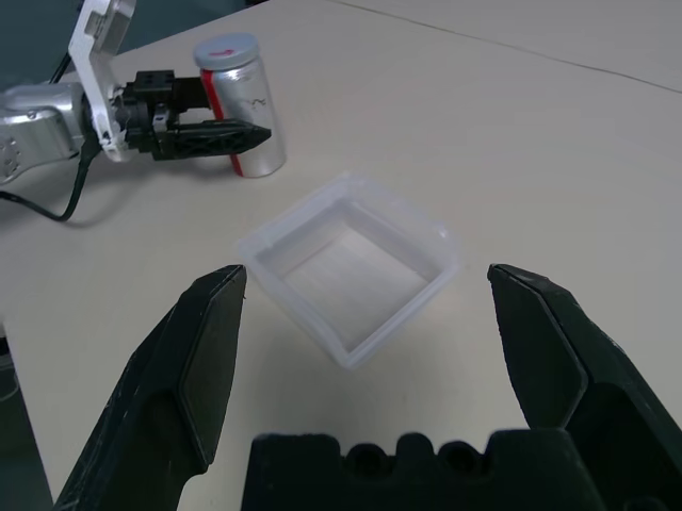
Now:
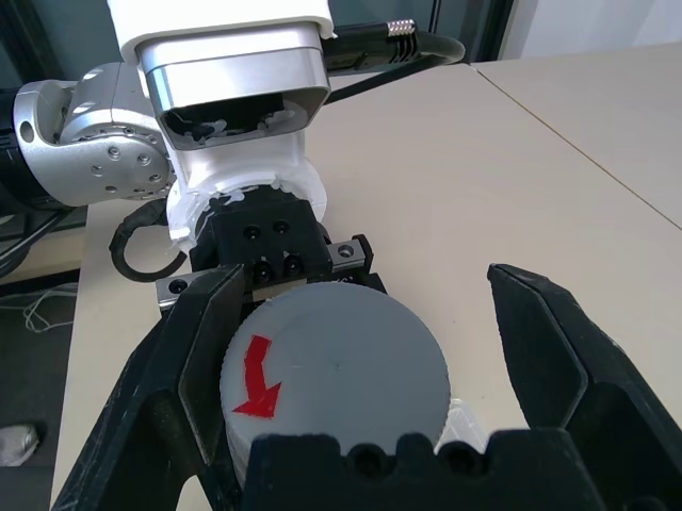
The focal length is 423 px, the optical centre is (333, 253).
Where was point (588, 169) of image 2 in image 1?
[413, 27]
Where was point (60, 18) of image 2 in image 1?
out of view
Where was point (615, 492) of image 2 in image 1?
on the gripper
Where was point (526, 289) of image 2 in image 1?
on the gripper
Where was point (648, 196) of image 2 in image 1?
[463, 28]
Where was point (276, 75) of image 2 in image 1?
out of view
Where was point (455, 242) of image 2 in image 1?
[319, 105]
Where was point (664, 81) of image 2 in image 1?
out of view
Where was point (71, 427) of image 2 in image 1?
[21, 338]
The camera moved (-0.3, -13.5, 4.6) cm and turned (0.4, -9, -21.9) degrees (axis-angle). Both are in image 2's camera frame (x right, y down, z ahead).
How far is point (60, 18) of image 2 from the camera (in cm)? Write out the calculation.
Match in image 1: out of view, so can't triangulate
Depth by eye ~ 107.5 cm
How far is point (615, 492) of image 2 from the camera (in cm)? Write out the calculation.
Match in image 1: it moves with the camera, so can't triangulate
Depth by eye ~ 7.2 cm
